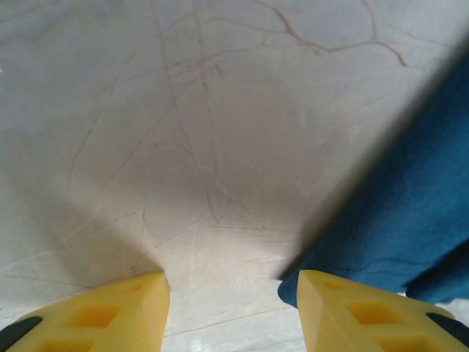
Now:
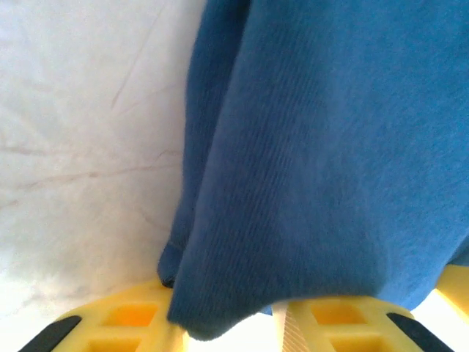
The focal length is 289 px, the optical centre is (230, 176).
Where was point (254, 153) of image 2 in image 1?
out of view
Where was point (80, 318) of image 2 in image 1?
on the gripper
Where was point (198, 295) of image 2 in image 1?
moved
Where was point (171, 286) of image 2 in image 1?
on the gripper
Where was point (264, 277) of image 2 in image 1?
moved
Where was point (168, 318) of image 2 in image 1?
on the gripper
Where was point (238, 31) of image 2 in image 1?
moved
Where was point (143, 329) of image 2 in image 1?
on the gripper
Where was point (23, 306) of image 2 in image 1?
out of view
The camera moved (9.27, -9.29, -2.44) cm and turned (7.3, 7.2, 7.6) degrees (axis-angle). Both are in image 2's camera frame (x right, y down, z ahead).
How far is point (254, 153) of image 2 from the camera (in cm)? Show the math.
In image 1: out of view, so can't triangulate
Depth by eye: about 6.1 cm
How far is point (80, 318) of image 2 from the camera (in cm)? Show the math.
In image 1: it moves with the camera, so can't triangulate
Depth by eye: about 6.2 cm
